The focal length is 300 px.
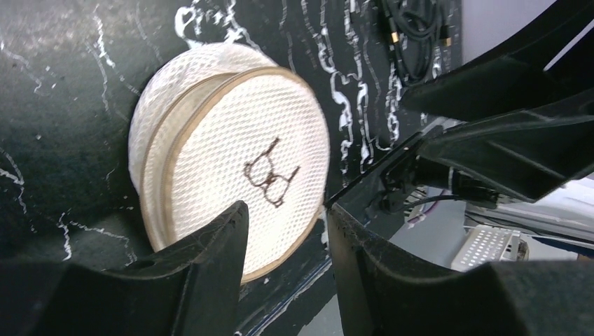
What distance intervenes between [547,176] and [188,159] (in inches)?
8.40

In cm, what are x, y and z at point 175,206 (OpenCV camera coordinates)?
(-6.8, 2.1, 17.6)

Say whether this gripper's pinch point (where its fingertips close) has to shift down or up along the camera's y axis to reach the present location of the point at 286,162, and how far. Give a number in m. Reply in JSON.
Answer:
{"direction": "up", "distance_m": 0.024}

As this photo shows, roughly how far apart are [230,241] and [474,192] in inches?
15.61

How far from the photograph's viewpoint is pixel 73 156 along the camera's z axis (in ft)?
0.582

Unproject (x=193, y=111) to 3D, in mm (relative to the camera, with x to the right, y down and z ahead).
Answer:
(-55, -33, 169)

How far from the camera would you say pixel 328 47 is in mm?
313

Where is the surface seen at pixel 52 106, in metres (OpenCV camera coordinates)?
(-0.134, -0.036, 0.167)

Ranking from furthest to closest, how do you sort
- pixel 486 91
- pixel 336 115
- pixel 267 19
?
pixel 336 115
pixel 267 19
pixel 486 91

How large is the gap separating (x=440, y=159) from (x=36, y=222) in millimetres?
237

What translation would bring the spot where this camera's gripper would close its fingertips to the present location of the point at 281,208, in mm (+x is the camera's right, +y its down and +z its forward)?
(-6, 13, 102)

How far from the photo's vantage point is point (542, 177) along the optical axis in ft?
0.599

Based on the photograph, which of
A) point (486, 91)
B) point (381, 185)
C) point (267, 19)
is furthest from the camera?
point (381, 185)

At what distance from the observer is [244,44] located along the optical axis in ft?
0.804

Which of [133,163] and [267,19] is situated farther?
[267,19]

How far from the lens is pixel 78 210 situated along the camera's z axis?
0.183 meters

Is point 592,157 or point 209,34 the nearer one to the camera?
point 592,157

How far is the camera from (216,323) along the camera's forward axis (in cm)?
8.3

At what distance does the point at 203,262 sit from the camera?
7.4cm

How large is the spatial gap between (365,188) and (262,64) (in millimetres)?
232

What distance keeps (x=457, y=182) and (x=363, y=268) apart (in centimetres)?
40.9

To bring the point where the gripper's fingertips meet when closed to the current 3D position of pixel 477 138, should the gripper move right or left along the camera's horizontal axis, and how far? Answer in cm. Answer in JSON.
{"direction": "right", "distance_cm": 10.6}

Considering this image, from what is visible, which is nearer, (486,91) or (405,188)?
(486,91)

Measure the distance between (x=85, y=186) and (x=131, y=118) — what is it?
5.1 cm

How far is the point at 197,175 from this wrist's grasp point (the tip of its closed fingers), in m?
0.064

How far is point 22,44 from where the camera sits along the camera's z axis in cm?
15.6

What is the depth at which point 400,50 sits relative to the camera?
0.398m
